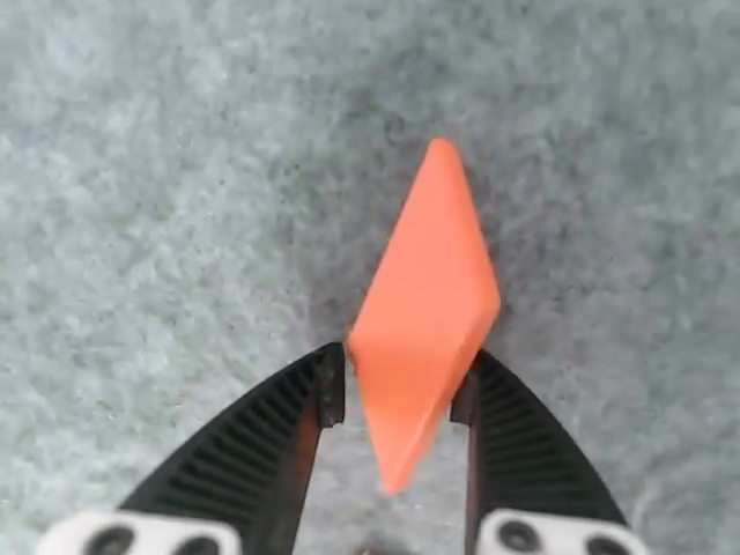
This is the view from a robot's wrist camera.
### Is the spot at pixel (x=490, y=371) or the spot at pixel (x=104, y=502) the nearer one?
The spot at pixel (x=490, y=371)

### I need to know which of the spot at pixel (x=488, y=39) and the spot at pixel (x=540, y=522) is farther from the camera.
The spot at pixel (x=488, y=39)

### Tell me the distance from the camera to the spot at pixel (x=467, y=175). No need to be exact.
~0.10 m

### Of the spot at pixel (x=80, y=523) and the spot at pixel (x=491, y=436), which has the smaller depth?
The spot at pixel (x=80, y=523)

